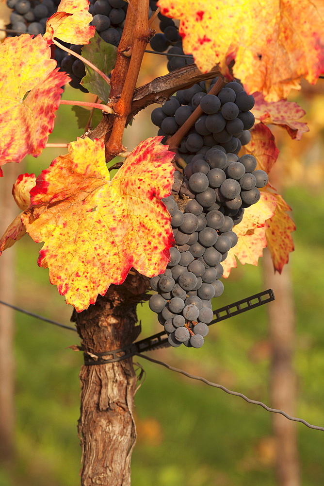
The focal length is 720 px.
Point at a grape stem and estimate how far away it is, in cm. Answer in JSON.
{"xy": [193, 117], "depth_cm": 50.8}
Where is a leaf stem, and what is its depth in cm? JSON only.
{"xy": [83, 60], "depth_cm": 50.8}
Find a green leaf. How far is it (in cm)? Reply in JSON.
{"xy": [101, 62], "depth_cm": 54.7}
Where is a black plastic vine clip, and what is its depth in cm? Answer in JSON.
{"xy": [163, 335], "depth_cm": 61.8}
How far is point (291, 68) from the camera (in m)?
0.420
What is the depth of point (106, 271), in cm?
47.5
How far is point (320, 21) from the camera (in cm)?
41.5
